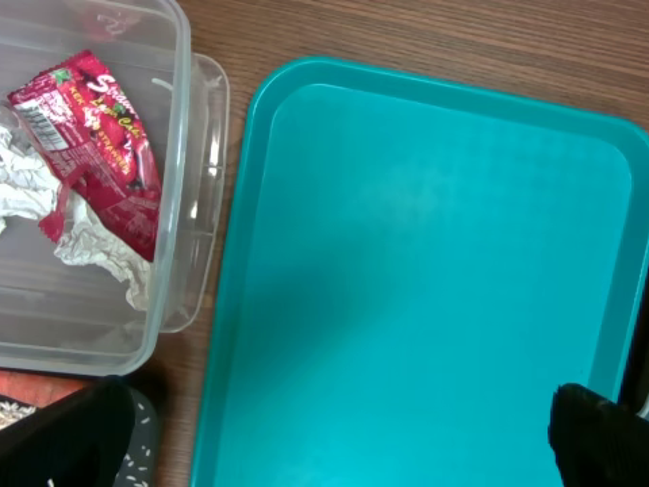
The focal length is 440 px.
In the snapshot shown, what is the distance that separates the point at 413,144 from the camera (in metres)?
0.314

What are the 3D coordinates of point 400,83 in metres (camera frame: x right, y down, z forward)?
(0.053, -0.110, 0.300)

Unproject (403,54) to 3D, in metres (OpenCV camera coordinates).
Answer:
(0.057, -0.134, 0.310)

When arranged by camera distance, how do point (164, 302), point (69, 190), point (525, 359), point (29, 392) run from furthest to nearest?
point (525, 359) > point (29, 392) > point (69, 190) > point (164, 302)

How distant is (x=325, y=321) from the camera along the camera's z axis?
322 mm

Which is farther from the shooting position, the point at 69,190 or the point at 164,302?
the point at 69,190

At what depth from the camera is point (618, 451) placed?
0.071 m

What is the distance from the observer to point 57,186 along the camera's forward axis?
0.265m

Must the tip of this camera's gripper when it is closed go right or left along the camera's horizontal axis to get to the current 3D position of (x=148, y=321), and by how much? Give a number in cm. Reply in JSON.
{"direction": "left", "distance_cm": 8.8}

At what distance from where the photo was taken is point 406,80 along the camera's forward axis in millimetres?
297

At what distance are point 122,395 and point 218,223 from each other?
224 mm

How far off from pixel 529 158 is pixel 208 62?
23.8cm

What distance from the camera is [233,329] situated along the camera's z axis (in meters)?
0.319

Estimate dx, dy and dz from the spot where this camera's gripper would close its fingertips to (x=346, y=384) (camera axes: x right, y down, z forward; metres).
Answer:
(0.014, 0.071, 0.232)

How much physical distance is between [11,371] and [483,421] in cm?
33.4

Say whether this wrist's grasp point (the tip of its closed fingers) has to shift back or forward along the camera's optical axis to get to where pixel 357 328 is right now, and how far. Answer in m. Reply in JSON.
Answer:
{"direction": "forward", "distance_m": 0.228}

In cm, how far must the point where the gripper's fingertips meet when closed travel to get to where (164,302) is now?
14.7

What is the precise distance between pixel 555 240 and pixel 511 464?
179 millimetres

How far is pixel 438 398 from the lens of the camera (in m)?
0.329

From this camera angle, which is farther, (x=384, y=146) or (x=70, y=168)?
(x=384, y=146)

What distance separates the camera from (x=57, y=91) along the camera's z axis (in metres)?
0.273

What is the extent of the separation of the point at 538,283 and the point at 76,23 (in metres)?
0.369

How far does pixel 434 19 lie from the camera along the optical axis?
0.309 meters

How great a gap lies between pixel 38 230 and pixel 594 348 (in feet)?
1.362

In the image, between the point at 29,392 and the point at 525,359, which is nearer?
the point at 29,392

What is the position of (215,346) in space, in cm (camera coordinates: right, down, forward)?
(-7.6, 7.3, 31.3)

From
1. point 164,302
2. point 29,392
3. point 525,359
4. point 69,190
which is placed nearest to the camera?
point 164,302
